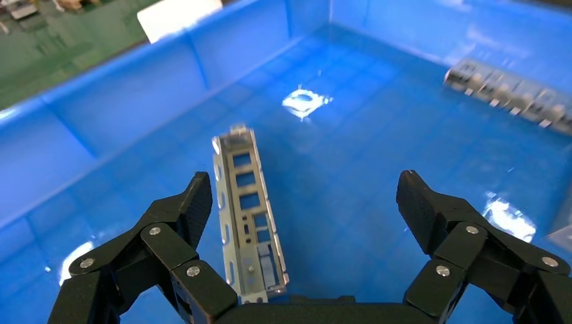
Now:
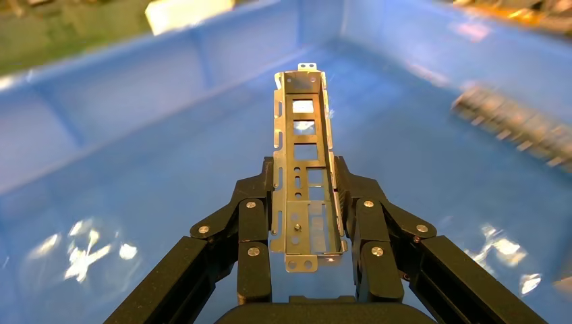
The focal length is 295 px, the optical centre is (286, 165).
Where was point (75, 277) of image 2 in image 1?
hidden
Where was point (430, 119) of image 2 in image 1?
[423, 96]
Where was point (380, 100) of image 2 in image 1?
[374, 82]
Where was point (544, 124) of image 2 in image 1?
[530, 90]
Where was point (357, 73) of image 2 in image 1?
[350, 57]
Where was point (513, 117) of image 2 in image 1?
[501, 86]
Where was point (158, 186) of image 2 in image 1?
[176, 187]
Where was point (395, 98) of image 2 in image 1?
[389, 78]
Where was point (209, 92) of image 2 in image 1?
[211, 93]
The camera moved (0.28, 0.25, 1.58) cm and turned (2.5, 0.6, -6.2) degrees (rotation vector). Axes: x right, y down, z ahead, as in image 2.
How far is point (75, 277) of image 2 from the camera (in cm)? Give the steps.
Match in image 1: hidden, so can't triangulate
Estimated depth ≈ 18.2 cm
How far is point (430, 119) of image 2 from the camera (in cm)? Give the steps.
Match in image 1: (423, 96)
Lens distortion: small
Without the rotation = (423, 96) rotated by (-2.5, -0.6, 6.2) degrees = (424, 124)
Shift in x = 424 − 430 = -6 px, too small to triangulate
Estimated depth ≈ 27.6 cm
